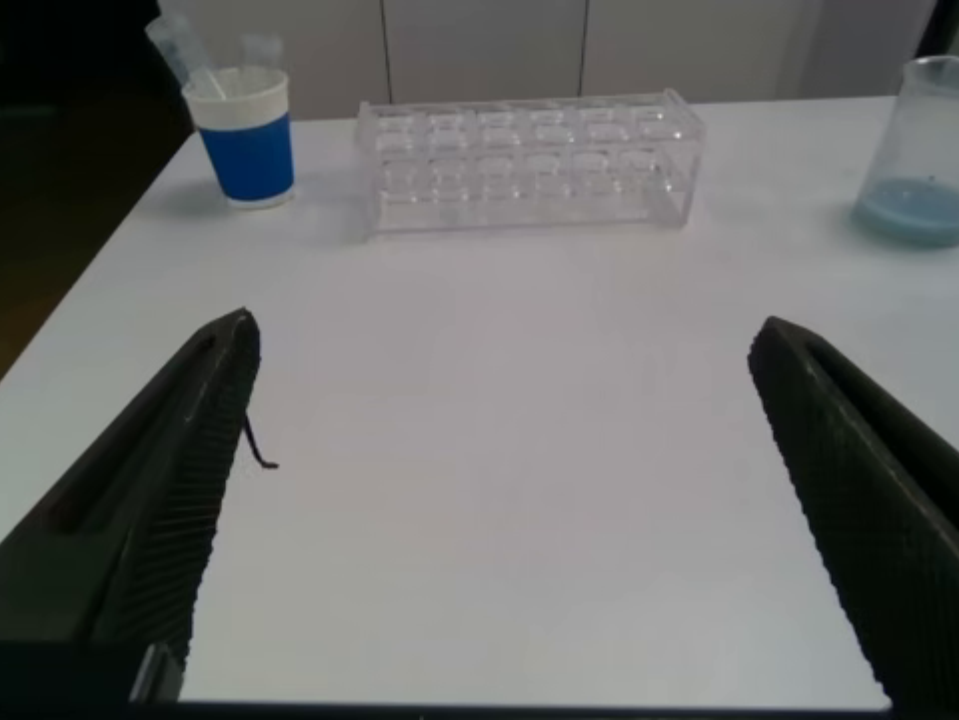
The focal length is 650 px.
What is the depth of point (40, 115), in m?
2.880
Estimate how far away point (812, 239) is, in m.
0.451
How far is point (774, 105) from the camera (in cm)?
64.3
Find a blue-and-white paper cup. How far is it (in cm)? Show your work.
Pixel: (244, 121)
Opposite edges: (234, 68), (244, 206)
Span in the image = sqrt((244 - 234)**2 + (206 - 68)**2) = 138 px
Physical span ~ 10.6 cm
Depth = focal length * physical span / span in the image = 650 * 10.6 / 138 = 49.9 cm
